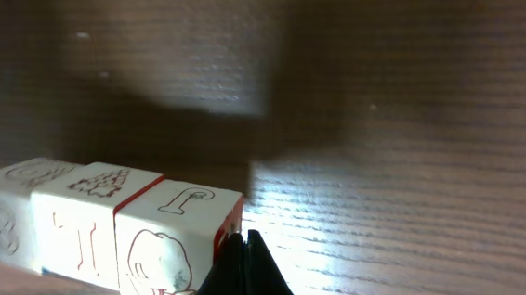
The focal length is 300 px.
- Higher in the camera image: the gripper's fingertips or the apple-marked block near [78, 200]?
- In the camera image, the apple-marked block near [78, 200] appears higher than the gripper's fingertips.
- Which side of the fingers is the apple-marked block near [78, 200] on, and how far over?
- The lateral offset of the apple-marked block near [78, 200] from the gripper fingertips is 4.7 cm to the left.
